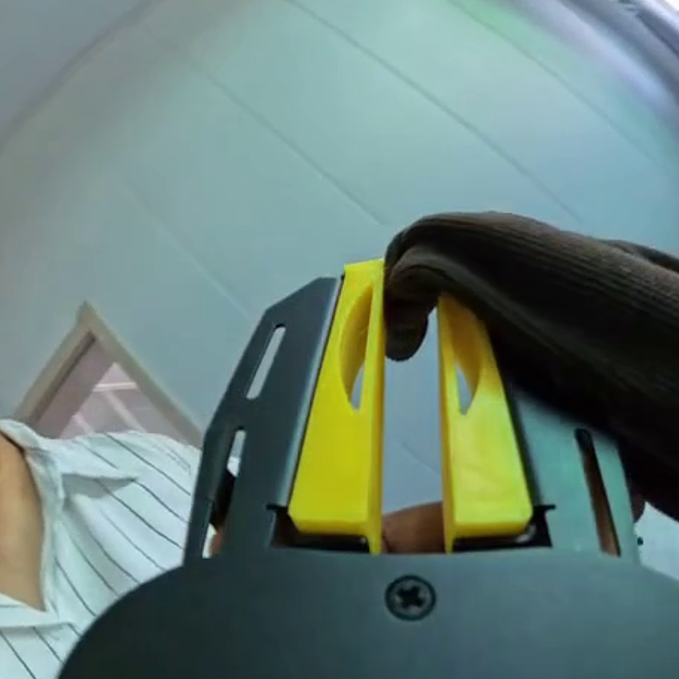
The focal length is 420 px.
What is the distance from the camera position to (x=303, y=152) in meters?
1.827

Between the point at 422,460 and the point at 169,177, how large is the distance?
1.693m

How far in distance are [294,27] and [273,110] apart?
56.9 cm

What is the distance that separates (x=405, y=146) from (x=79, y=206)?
166.5 cm

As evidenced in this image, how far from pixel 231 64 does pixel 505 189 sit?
155.8 cm

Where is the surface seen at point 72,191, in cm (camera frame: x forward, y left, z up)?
(187.1, 141.6, 70.6)

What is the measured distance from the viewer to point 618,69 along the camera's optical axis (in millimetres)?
1720

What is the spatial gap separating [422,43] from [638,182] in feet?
4.542

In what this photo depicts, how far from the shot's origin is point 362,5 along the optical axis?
1.867 m

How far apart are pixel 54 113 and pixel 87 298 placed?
3.791 ft

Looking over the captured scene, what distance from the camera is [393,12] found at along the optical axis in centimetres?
185.3

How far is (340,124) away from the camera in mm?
1828

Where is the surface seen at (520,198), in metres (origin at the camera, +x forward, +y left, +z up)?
(1.746, -0.836, 0.650)

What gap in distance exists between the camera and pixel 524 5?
179.3 cm

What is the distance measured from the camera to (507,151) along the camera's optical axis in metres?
1.769

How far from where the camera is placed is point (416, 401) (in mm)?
1600

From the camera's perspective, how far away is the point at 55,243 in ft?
6.130

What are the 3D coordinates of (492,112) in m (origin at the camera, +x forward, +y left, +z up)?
(1.790, -0.742, 1.131)
